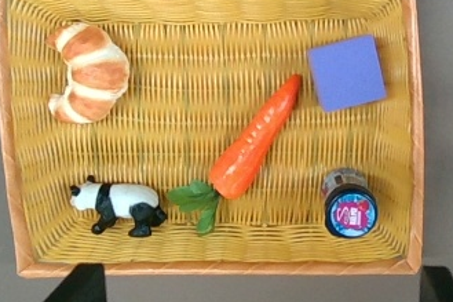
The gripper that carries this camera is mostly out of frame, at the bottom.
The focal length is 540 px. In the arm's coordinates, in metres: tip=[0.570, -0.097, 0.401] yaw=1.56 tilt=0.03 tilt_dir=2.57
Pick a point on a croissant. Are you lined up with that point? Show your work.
Croissant: pixel (97, 62)
Where the gripper would land: (281, 131)
Gap right in the picture ~ -0.173 m
Gap up in the picture ~ 0.075 m
Picture right, in the arm's axes = (cos(yaw), sin(yaw)) = (cos(1.56), sin(1.56)) = (0.011, 1.000)
Picture up, in the arm's axes = (-sin(yaw), cos(yaw)) = (-1.000, 0.011)
Move = gap right * picture right + gap up * picture up = -0.173 * (0.011, 1.000) + 0.075 * (-1.000, 0.011) = (-0.077, -0.172) m
Target = tip + move = (0.570, -0.097) + (-0.077, -0.172) = (0.493, -0.269) m
Length of the move = sqrt((-0.077)**2 + (-0.172)**2) = 0.188 m
Lined up (within 0.02 m)? 0.188 >= 0.02, so no
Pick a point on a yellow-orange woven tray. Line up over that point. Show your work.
Yellow-orange woven tray: pixel (211, 47)
Where the gripper would land: (281, 131)
Gap right in the picture ~ -0.071 m
Gap up in the picture ~ 0.088 m
Picture right, in the arm's axes = (cos(yaw), sin(yaw)) = (cos(1.56), sin(1.56)) = (0.011, 1.000)
Picture up, in the arm's axes = (-sin(yaw), cos(yaw)) = (-1.000, 0.011)
Move = gap right * picture right + gap up * picture up = -0.071 * (0.011, 1.000) + 0.088 * (-1.000, 0.011) = (-0.089, -0.070) m
Target = tip + move = (0.570, -0.097) + (-0.089, -0.070) = (0.481, -0.167) m
Length of the move = sqrt((-0.089)**2 + (-0.070)**2) = 0.113 m
Lined up before the move (within 0.02 m)? 0.113 >= 0.02, so no
